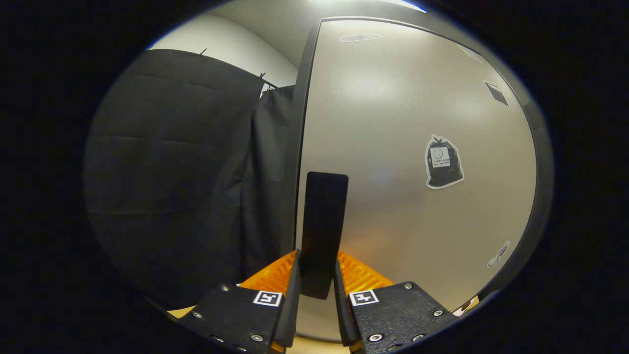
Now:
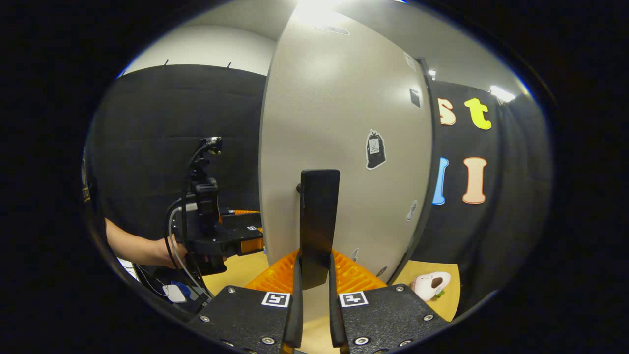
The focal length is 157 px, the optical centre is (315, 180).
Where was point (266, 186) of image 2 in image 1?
moved
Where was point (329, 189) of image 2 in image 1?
on the gripper
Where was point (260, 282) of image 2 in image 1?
on the gripper
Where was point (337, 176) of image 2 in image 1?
on the gripper
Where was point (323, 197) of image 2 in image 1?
on the gripper
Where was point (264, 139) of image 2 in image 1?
moved
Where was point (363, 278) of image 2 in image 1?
on the gripper
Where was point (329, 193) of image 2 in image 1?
on the gripper
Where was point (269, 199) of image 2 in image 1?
moved
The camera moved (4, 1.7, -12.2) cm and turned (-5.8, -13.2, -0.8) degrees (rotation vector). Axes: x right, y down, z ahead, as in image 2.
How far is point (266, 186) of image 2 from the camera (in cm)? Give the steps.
Same point in image 1: it moved, so can't triangulate
Estimated depth: about 10.7 cm
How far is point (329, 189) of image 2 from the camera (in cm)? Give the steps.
Same point in image 1: it moves with the camera, so can't triangulate
Estimated depth: about 10.4 cm
